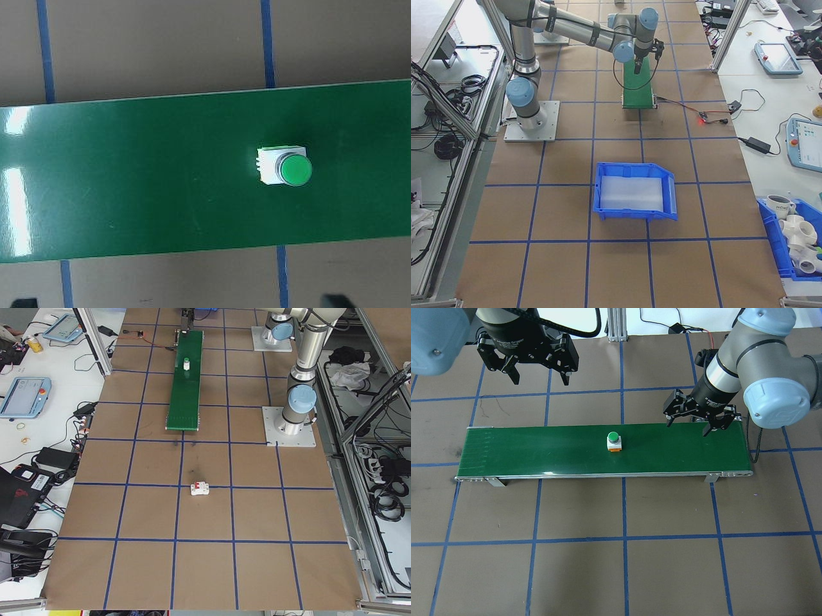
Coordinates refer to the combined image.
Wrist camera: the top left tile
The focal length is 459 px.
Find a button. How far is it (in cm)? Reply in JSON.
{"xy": [286, 168], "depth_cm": 37.8}
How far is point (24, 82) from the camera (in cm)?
50.3
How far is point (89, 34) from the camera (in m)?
0.500
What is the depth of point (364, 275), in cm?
51.0
